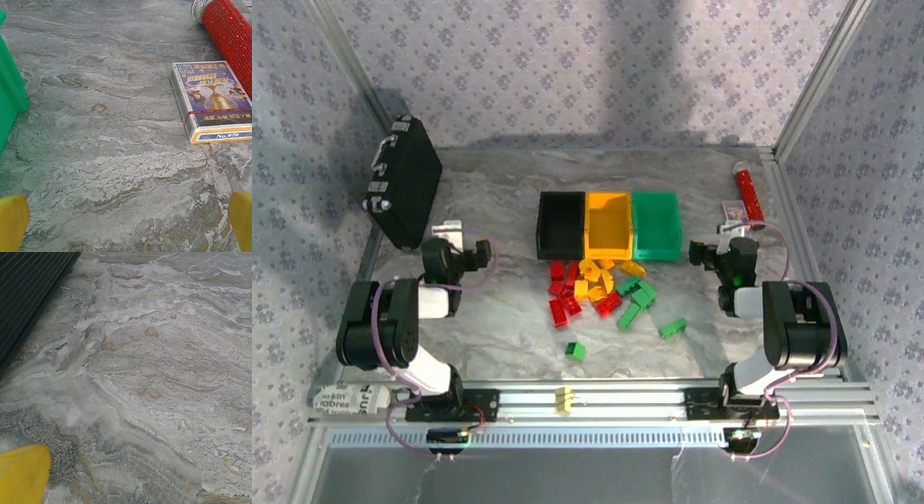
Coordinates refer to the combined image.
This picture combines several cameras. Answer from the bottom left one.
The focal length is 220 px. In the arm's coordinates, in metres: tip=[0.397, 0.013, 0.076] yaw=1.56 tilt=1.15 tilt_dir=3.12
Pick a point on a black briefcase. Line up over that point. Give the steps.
Black briefcase: pixel (12, 303)
Spot straight below the gripper: (160, 490)
Offset right in the picture ≈ -0.123 m
Offset up in the picture ≈ 0.131 m
Picture right, in the arm's axes = (cos(yaw), sin(yaw)) = (cos(1.56), sin(1.56)) = (0.011, 1.000)
Picture up, in the arm's axes = (-sin(yaw), cos(yaw)) = (-1.000, 0.011)
Move = offset right × picture right + offset up × picture up = -0.123 × (0.011, 1.000) + 0.131 × (-1.000, 0.011) = (-0.132, -0.122) m
New position = tip + move = (0.397, 0.013) + (-0.132, -0.122) = (0.265, -0.109) m
Distance to move = √((-0.132)² + (-0.122)²) = 0.180 m
Already lined up (within 0.02 m)? 0.180 ≥ 0.02, so no
